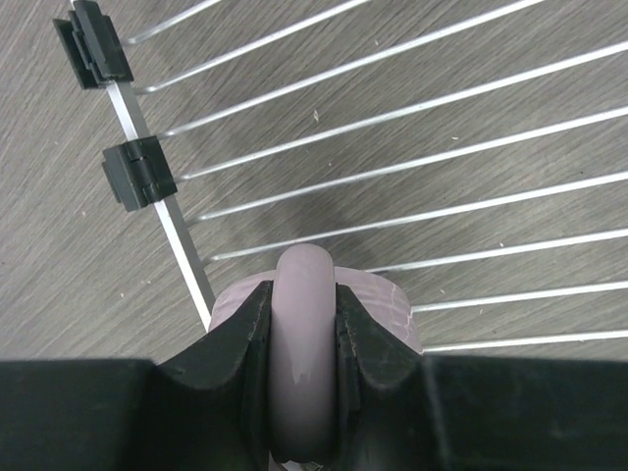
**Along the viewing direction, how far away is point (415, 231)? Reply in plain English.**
I'd estimate 24.4 centimetres.

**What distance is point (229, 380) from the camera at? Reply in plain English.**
Point (229, 380) sits about 6.7 centimetres away.

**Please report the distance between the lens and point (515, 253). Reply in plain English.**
It's 23.0 centimetres away.

